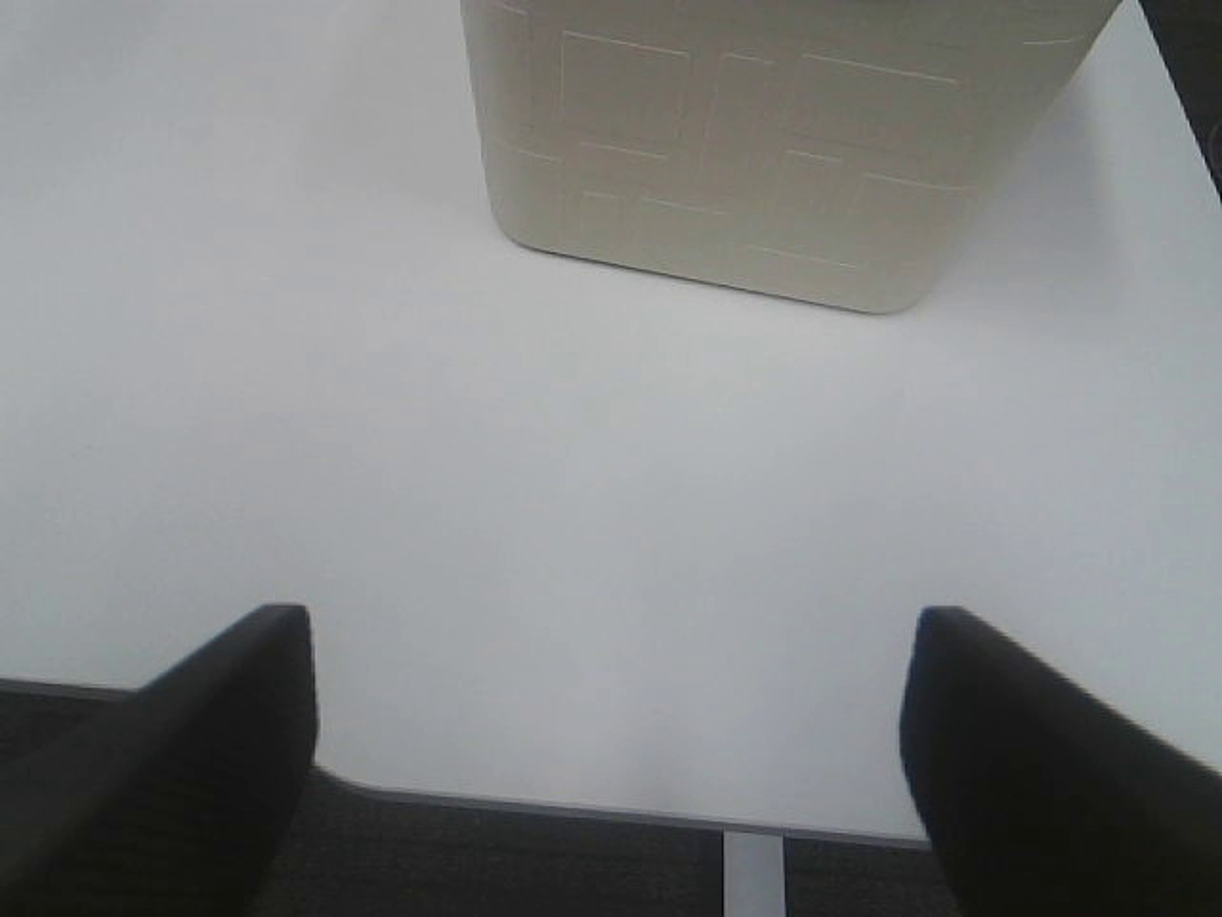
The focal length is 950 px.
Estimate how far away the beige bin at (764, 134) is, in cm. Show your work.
True size ≈ 17.9 cm
Edge pixels: (482, 157), (1009, 157)
Apparent size = 1009 - 482 = 527 px
Distance = focal length · true size / apparent size = 950 · 17.9 / 527 = 32.3 cm
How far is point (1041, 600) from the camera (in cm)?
31.8
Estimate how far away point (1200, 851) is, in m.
0.07
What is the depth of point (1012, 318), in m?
0.40
